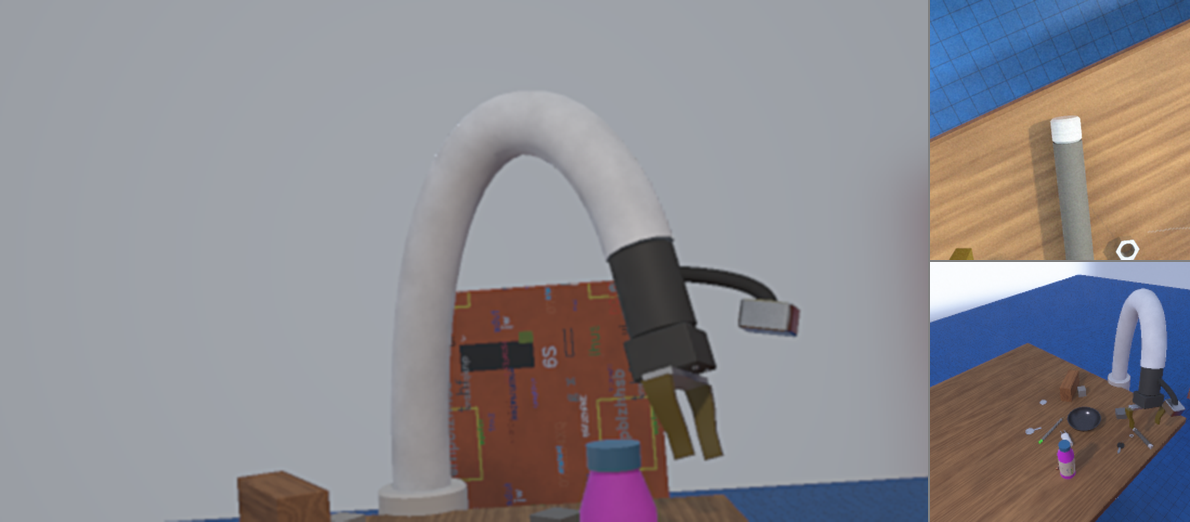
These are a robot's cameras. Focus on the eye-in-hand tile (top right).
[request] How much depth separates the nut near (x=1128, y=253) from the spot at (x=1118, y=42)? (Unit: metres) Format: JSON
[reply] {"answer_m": 0.865}
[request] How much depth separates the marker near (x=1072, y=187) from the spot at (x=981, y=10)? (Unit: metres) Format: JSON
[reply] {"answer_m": 0.836}
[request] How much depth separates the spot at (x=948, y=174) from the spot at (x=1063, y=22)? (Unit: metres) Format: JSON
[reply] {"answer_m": 0.854}
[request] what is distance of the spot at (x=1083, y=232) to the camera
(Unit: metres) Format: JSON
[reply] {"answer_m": 0.158}
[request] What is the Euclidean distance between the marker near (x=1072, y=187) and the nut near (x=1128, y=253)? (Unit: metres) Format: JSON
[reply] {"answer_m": 0.047}
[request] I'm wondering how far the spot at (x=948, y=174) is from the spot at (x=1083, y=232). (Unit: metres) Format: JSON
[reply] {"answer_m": 0.062}
